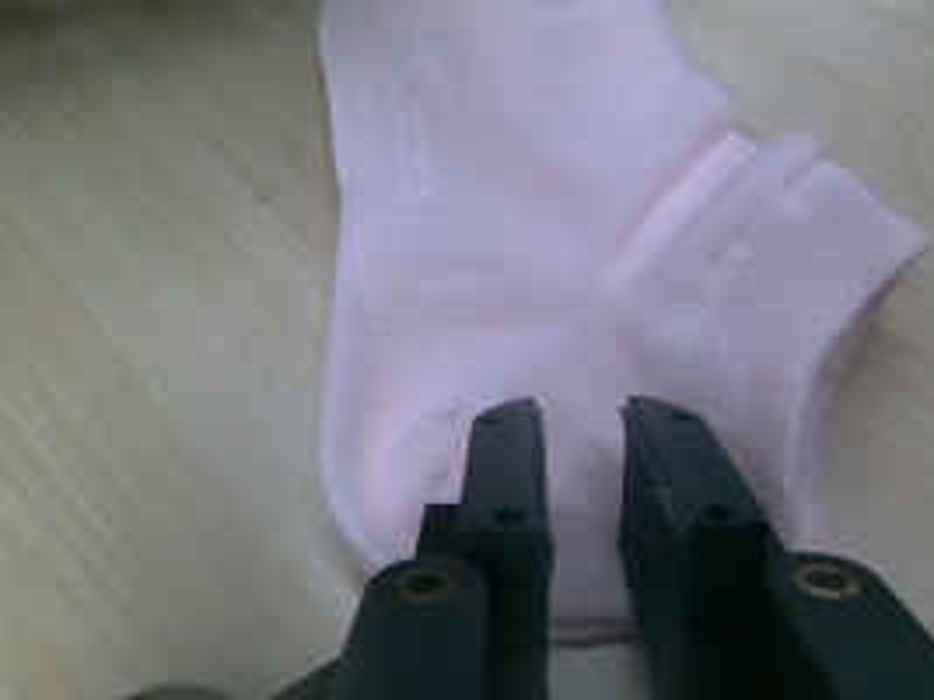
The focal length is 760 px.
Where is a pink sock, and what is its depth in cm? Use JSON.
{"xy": [596, 253], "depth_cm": 12.3}
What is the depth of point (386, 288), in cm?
12.4
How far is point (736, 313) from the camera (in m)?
0.098
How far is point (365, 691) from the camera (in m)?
0.056
